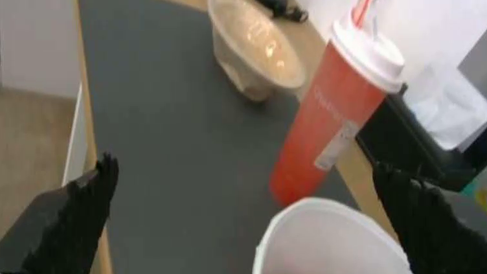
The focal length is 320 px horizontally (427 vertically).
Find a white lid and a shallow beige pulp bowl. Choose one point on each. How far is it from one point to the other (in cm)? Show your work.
White lid: pixel (374, 57), depth ≈ 31.3 cm
Shallow beige pulp bowl: pixel (255, 45), depth ≈ 58.7 cm
Offset across the image ≈ 12.7 cm
Depth offset = 58.7 − 31.3 = 27.4 cm
Straight-line distance = √(offset across the image² + depth offset²) = √(12.7² + 27.4²) = 30.2 cm
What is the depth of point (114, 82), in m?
0.417
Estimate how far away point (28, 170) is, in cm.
110.5
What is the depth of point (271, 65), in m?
0.568
